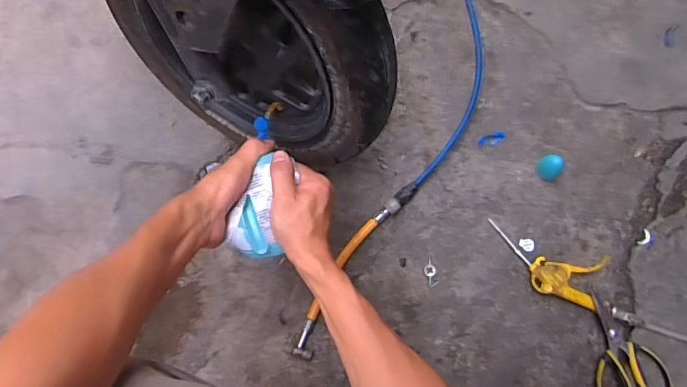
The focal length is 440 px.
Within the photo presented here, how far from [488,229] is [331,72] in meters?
0.40

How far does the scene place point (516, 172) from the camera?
0.74m

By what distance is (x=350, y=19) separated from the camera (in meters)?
0.42

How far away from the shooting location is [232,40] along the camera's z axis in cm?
54.8

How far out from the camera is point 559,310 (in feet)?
2.21

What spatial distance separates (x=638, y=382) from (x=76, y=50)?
1109 millimetres

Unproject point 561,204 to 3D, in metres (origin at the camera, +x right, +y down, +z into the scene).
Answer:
(0.367, 0.019, 0.718)

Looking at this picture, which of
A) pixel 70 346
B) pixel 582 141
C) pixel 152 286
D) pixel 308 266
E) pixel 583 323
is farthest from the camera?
pixel 582 141

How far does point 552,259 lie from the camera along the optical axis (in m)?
0.70

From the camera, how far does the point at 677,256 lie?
2.179 feet

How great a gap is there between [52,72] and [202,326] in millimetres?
558

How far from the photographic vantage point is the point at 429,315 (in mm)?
699

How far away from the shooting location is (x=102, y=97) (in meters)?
0.83

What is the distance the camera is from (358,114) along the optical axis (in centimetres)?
51.0

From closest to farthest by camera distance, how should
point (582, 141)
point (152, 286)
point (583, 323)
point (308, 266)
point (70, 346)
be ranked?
point (70, 346)
point (152, 286)
point (308, 266)
point (583, 323)
point (582, 141)

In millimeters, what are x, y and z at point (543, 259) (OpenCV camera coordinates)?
(323, 105, 687)

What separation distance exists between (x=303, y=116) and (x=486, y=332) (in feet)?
1.42

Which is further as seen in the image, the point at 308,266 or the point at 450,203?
the point at 450,203

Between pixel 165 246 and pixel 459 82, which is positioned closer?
pixel 165 246

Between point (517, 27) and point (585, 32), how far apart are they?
0.410 feet

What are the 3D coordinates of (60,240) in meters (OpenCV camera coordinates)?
(-0.485, 0.080, 0.781)

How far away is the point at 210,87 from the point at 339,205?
1.091 feet
